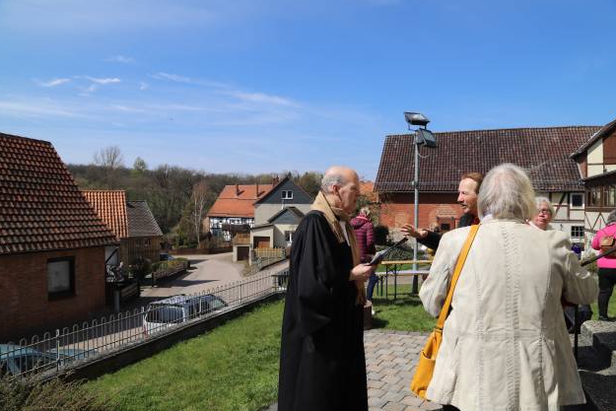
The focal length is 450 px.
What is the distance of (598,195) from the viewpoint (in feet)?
68.8

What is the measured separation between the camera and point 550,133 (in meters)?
30.4

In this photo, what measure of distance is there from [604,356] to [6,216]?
53.1 feet

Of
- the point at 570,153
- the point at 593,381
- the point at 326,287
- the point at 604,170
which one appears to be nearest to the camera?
the point at 326,287

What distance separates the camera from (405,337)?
7.01m

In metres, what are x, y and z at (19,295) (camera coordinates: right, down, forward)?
(-9.03, 2.81, 14.10)

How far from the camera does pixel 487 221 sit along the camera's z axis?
95.8 inches

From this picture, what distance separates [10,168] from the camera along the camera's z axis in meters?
15.9

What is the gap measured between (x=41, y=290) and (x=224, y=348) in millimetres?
10394

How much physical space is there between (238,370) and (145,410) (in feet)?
4.52

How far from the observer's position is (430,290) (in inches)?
98.9

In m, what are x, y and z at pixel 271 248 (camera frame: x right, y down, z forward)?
(-3.52, 4.19, 43.50)

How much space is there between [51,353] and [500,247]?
26.6ft

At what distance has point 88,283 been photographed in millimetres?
16755

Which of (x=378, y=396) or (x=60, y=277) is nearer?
(x=378, y=396)

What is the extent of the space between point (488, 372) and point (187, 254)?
54.5 meters

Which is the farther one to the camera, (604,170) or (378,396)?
(604,170)

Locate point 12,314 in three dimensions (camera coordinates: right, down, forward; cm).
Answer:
(-905, 335, 1381)

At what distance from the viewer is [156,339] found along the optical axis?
8582 mm

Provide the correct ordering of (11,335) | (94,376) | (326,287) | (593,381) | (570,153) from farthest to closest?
(570,153), (11,335), (94,376), (593,381), (326,287)

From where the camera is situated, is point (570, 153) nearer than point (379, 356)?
No

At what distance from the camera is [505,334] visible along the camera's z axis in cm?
227

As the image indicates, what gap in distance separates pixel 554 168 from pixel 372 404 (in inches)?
1116
